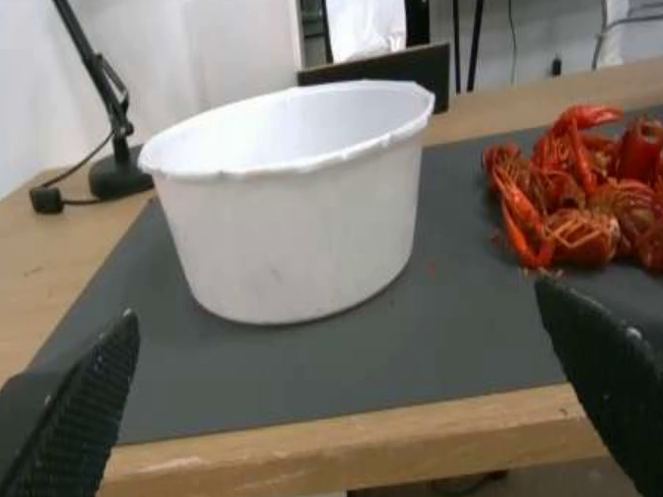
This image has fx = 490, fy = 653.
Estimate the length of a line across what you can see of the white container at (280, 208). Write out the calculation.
True size: about 17.3 cm
Edges: (173, 235), (418, 174)
Size in pixels = sqrt((418 - 173)^2 + (235 - 174)^2) = 252 px
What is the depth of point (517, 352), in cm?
28.0
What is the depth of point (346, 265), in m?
0.32
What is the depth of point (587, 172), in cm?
37.2
